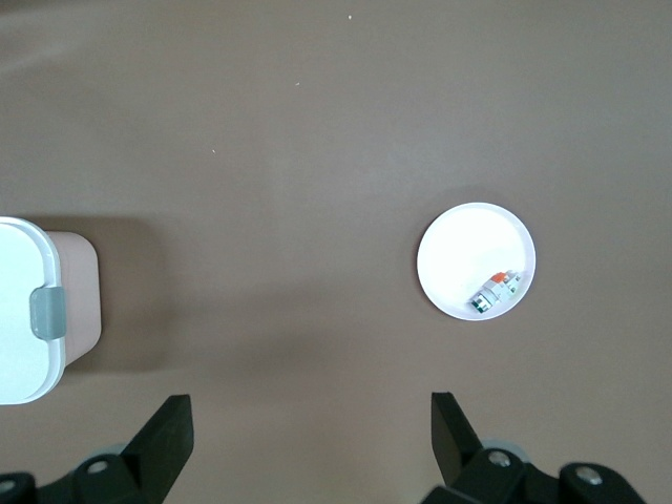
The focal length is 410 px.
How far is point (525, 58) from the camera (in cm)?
62.1
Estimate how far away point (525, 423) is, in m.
0.668
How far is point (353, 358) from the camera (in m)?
0.661
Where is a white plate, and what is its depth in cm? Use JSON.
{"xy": [477, 240], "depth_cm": 63.9}
